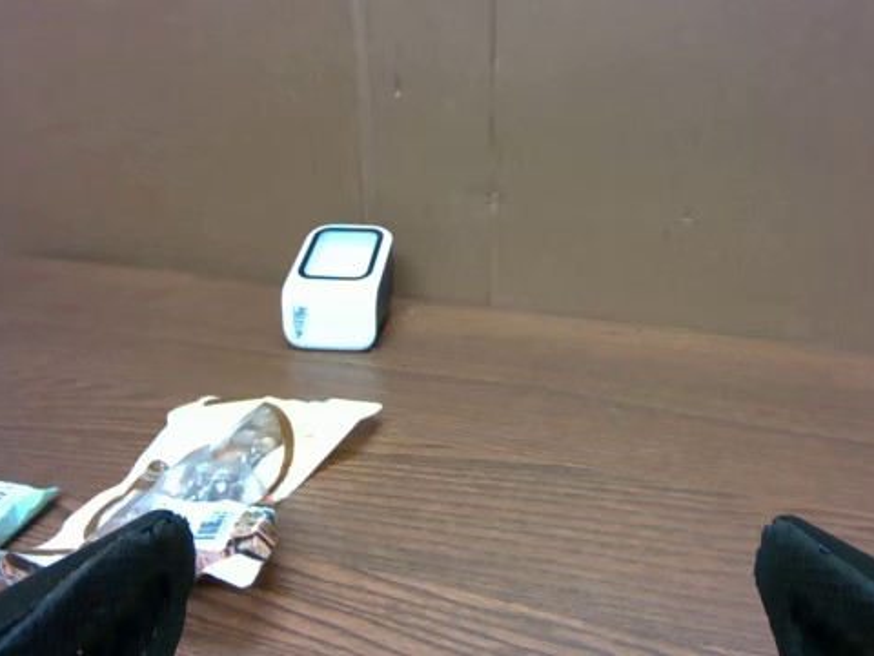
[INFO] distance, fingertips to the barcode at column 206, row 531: 25.8 centimetres
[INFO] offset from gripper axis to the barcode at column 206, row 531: left 14.0 centimetres and down 14.9 centimetres
